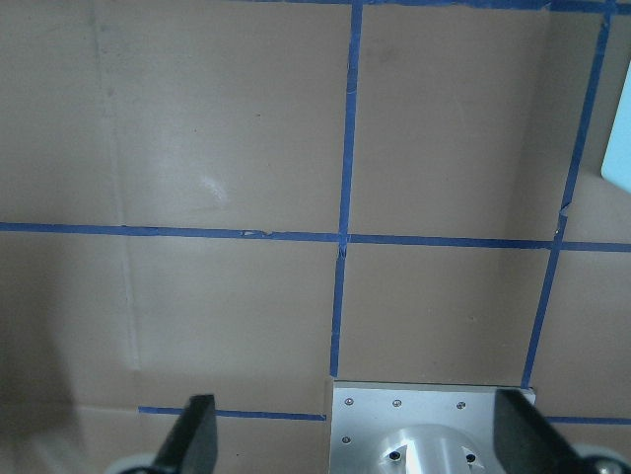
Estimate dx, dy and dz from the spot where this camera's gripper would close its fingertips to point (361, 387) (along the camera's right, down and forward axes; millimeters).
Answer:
(39, 130, 403)

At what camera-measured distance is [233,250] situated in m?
0.514

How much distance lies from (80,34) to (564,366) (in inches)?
25.63

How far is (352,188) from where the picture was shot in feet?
1.596

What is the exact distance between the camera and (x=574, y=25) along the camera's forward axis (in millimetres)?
428

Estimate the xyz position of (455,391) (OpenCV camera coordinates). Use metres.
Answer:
(0.165, 0.194, 0.562)

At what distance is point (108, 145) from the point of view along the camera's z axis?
477mm

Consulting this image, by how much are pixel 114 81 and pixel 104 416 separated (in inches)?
16.70

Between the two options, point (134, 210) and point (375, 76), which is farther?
point (134, 210)

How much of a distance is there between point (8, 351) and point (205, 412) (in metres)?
0.569

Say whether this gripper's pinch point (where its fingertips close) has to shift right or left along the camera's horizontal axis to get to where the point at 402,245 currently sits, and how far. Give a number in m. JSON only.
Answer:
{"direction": "right", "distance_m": 0.080}

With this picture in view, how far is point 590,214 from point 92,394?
0.635 meters

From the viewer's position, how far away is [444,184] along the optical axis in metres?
0.483

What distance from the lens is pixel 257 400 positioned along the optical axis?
58.3cm

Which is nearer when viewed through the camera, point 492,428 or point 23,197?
point 23,197

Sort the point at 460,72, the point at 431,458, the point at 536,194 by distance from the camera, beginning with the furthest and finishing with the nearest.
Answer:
the point at 431,458 → the point at 536,194 → the point at 460,72

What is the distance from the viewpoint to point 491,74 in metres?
0.445

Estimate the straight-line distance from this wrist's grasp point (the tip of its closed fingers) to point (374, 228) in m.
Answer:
0.351

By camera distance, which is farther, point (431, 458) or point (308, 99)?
point (431, 458)

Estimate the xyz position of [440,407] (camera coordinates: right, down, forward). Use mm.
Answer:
(148, 216, 568)

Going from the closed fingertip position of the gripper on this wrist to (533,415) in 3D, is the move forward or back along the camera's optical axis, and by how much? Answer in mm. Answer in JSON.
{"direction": "back", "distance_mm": 34}

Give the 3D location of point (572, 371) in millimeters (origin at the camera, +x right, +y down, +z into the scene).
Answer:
(309, 170, 559)

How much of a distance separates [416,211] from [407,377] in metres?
0.215

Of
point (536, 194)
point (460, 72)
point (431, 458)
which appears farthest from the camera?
point (431, 458)

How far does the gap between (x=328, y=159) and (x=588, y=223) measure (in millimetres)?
291

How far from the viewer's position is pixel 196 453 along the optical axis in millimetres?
123

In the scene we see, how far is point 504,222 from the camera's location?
1.627 feet
